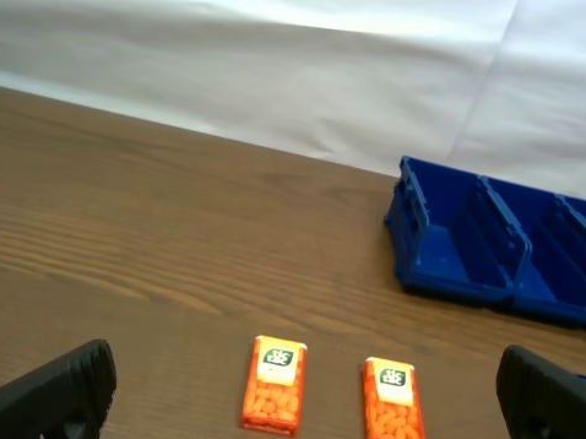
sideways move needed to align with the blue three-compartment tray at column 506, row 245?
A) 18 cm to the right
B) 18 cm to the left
A)
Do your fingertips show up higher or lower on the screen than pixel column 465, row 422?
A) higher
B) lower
A)
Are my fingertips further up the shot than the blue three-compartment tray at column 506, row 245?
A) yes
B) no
B)
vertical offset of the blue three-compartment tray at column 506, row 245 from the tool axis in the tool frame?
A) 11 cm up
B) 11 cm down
B)
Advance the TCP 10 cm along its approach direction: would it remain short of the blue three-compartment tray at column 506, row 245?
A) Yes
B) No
A)
